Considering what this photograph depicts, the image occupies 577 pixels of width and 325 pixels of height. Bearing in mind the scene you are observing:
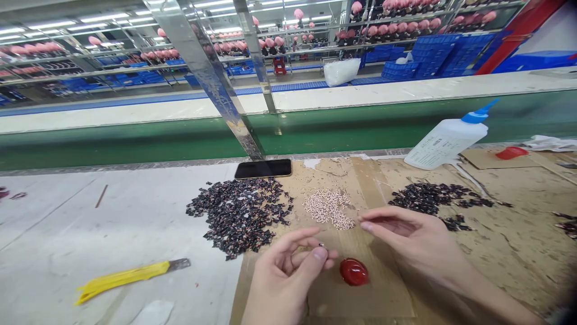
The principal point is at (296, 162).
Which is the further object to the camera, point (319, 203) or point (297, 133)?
point (297, 133)

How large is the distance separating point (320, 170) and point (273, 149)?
0.202 m

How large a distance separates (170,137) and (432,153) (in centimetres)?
98.1

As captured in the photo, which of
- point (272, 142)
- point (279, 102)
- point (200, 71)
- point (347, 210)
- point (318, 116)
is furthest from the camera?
point (279, 102)

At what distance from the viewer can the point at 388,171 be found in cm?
36.8

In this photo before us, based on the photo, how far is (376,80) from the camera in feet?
10.149

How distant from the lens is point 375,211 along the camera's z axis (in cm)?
19.8

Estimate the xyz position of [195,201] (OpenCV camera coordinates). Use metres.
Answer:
(-0.248, 0.128, 0.345)

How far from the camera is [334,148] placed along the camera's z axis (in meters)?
0.474

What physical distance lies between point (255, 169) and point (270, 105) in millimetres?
459

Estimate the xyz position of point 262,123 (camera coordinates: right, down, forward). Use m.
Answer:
(-0.153, -0.231, 0.628)

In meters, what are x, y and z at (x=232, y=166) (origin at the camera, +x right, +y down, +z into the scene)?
(-0.197, 0.015, 0.434)

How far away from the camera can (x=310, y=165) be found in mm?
404

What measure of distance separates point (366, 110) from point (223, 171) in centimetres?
67.9

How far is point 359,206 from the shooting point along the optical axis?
306mm

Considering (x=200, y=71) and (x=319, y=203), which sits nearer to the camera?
(x=200, y=71)

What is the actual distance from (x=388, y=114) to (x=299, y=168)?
52.8 cm

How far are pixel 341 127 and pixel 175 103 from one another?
1.157 metres

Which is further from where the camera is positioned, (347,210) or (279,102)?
(279,102)

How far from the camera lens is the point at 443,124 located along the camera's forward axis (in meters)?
0.281

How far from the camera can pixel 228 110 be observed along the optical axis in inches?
10.84

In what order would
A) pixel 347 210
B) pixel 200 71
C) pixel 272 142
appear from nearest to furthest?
pixel 200 71 < pixel 347 210 < pixel 272 142

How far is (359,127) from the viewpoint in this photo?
1.791ft
